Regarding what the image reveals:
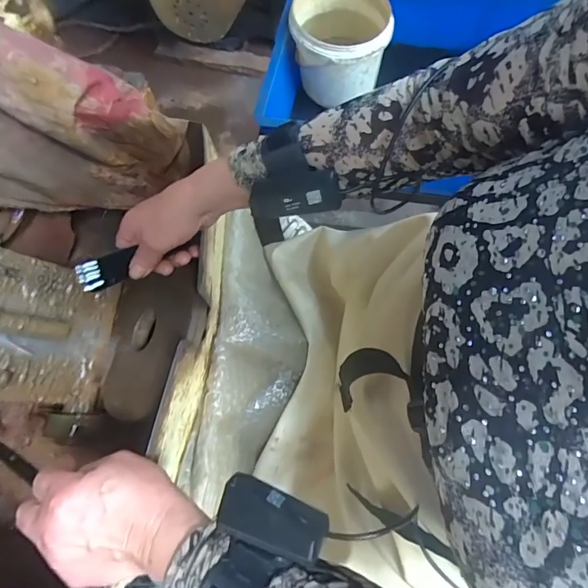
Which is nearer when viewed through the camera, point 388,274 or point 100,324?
point 388,274

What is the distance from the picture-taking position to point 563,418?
0.166 m

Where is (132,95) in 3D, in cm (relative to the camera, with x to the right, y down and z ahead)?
(-19.0, -24.1, 49.9)

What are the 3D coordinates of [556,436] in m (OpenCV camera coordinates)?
(0.106, 0.055, 0.168)

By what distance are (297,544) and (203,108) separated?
1.505 m

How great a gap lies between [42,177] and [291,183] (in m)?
0.325

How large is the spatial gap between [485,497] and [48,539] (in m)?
0.309

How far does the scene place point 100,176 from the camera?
574 millimetres

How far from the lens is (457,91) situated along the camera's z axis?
0.259 meters

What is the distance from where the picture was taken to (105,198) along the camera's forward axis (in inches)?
23.04

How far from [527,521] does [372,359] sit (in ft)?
0.527

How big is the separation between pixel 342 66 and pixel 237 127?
3.249 ft

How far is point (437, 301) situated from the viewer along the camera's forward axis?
220 millimetres

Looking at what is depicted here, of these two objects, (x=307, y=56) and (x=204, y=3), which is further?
(x=204, y=3)

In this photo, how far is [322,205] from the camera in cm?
33.6

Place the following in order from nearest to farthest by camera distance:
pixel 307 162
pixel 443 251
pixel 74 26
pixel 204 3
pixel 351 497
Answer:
pixel 443 251
pixel 307 162
pixel 351 497
pixel 204 3
pixel 74 26

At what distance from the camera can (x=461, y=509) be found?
19.8cm

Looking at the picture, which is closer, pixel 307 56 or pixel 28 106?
pixel 28 106

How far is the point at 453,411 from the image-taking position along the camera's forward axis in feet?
0.667

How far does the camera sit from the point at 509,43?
220 millimetres

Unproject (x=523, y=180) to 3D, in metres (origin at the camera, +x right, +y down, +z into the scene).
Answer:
(0.118, -0.058, 0.198)

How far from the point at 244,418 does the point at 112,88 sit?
43.1 centimetres

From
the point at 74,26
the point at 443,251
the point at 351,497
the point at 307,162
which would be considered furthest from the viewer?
the point at 74,26
